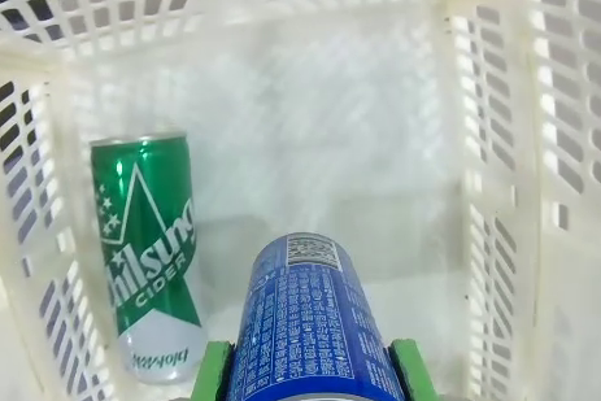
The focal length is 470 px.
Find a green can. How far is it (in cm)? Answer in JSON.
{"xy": [148, 253], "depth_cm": 22.5}
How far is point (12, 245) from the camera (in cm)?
19.3
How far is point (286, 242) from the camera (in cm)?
20.8
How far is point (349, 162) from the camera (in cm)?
26.4
